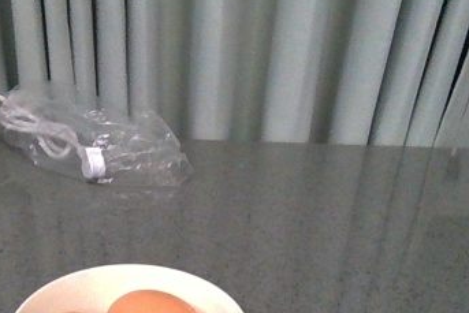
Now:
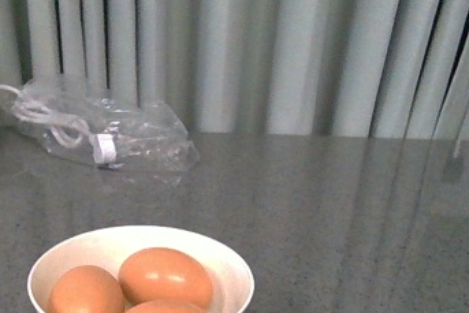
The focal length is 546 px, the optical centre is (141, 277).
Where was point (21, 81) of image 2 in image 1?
[6, 86]
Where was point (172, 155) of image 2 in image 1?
[164, 169]
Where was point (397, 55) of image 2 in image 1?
[397, 60]
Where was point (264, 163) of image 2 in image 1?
[260, 175]
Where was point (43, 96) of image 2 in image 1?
[29, 103]
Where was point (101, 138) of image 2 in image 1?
[90, 152]
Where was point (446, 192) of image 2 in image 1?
[449, 208]
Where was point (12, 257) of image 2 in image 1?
out of view
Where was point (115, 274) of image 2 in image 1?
out of view
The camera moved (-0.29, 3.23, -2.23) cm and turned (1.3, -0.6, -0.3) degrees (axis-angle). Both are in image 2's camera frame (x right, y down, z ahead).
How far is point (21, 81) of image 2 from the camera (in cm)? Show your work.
In image 1: (6, 86)
Lens distortion: small
Corrected for the turn = (6, 86) rotated by (-1.3, 0.6, 0.3) degrees = (14, 100)
Parallax in y = 100 - 81 = 19 px
Pixels from centre = 100 - 277 = -177 px
Depth = (focal length × move down - pixels from centre × move ahead) / parallax = (546 × 3.23 - (-177) × (-2.23)) / 19 = (1763.58 - 394.71) / 19 = 1368.87 / 19 = 72.0 cm
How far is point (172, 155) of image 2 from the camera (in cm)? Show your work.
In image 1: (164, 169)
Lens distortion: small
Corrected for the turn = (164, 169) rotated by (-1.3, 0.6, 0.3) degrees = (170, 182)
Parallax in y = 182 - 155 = 27 px
Pixels from centre = 182 - 277 = -95 px
Depth = (focal length × move down - pixels from centre × move ahead) / parallax = (546 × 3.23 - (-95) × (-2.23)) / 27 = (1763.58 - 211.85) / 27 = 1551.73 / 27 = 57.5 cm
